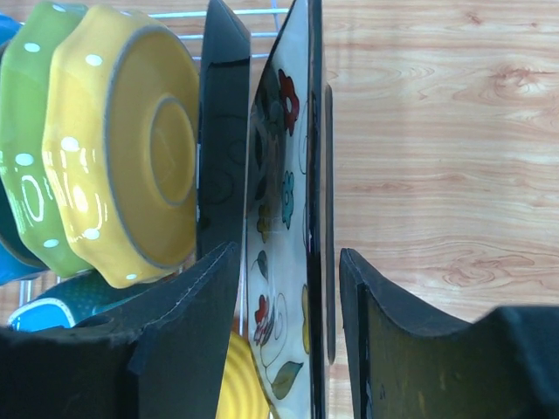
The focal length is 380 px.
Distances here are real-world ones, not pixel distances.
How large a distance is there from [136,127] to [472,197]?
11.58 inches

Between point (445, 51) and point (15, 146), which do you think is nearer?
point (15, 146)

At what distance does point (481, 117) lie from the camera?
0.348 metres

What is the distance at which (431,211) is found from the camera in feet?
1.141

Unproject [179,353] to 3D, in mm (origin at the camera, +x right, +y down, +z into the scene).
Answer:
(-20, 29, 77)

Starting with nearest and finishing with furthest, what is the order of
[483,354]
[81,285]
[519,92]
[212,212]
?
[483,354] < [212,212] < [81,285] < [519,92]

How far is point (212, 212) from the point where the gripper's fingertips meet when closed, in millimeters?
56

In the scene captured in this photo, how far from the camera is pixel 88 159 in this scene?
0.195 metres

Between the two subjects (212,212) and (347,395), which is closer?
(212,212)

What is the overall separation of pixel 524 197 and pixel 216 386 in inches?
13.41

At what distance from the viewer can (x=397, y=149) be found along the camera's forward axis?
0.358m

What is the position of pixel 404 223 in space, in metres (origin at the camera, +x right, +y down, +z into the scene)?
(0.120, 0.014, 0.351)

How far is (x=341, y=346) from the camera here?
0.350 meters

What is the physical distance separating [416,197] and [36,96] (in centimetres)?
30.2

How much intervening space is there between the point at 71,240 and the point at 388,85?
30.4 centimetres

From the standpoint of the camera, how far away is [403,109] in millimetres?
360

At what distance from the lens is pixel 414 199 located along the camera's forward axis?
0.351 m

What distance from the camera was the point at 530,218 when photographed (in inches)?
13.10

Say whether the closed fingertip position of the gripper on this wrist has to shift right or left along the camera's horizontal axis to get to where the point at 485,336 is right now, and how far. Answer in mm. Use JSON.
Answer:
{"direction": "right", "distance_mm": 16}

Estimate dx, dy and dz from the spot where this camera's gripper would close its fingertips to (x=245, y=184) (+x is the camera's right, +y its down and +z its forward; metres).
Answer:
(-0.020, -0.030, 0.045)

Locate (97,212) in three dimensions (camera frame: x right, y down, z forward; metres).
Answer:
(-0.096, 0.002, 0.204)

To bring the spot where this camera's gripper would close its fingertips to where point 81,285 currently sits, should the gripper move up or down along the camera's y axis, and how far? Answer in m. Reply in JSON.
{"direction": "down", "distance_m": 0.037}

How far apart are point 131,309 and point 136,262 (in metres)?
0.161

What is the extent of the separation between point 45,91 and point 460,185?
0.329 meters

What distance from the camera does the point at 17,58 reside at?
199mm

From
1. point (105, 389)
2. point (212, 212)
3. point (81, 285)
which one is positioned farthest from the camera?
point (81, 285)

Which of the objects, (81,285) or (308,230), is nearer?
(308,230)
